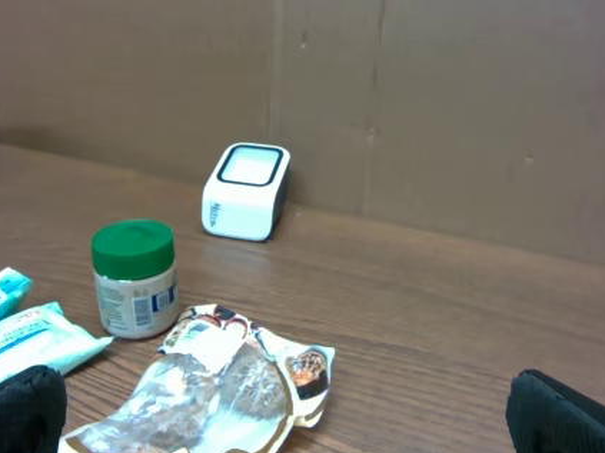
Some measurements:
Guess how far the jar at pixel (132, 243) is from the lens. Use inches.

Depth: 14.6 in.

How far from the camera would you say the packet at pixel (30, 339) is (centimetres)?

34.4 cm.

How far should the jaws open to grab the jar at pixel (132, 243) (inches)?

I'd put it at 2.4 in.

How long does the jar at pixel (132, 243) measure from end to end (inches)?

I'd guess 3.9 in.

